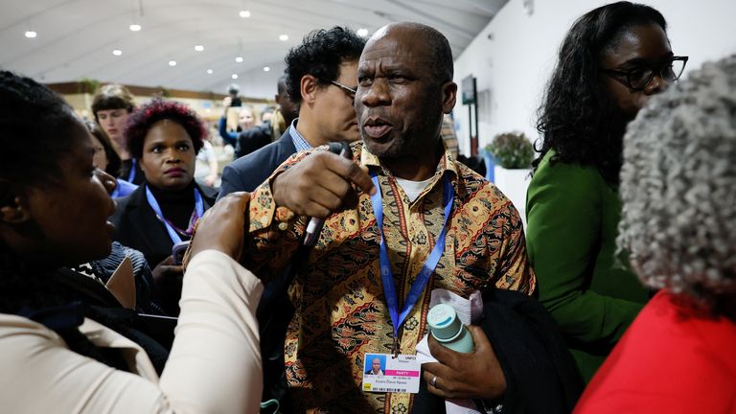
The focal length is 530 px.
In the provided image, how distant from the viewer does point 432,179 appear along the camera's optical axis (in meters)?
1.46

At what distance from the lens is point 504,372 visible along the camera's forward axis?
1195 millimetres

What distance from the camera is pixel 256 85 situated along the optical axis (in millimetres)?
28938

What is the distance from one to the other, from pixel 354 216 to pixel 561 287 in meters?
0.58

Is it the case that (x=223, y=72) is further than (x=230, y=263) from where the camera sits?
Yes

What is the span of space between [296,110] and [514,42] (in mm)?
6489

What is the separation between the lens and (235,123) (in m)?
7.00

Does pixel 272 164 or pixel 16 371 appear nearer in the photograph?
pixel 16 371

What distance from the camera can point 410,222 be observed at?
1416mm

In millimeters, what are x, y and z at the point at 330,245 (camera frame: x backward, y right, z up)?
(-1367, -97, -99)

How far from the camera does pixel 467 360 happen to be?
3.92 feet

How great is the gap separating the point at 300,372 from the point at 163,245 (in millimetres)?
1497

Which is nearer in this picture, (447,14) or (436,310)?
(436,310)

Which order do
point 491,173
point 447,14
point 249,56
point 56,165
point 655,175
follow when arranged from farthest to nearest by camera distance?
point 249,56 → point 447,14 → point 491,173 → point 56,165 → point 655,175

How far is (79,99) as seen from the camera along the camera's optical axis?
25.6 ft

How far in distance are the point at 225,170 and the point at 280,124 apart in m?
2.18

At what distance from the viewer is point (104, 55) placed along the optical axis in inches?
667

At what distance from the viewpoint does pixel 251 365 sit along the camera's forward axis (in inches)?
33.5

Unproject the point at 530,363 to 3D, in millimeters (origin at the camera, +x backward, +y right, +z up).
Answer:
(-1193, 363, -350)

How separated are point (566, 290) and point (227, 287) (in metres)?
0.92

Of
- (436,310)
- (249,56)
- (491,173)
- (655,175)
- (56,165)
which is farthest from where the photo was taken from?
(249,56)

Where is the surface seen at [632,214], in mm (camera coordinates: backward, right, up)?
(-748, 371, -10)

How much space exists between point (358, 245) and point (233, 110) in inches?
241
